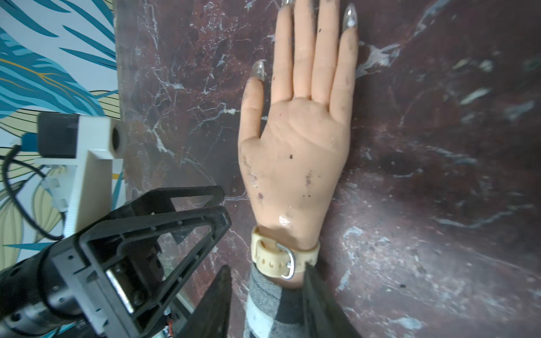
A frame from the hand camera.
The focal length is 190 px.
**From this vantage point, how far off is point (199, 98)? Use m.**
0.258 m

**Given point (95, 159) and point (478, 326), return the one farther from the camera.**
Point (95, 159)

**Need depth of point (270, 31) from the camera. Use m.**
0.177 m

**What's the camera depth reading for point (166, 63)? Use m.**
0.305 m

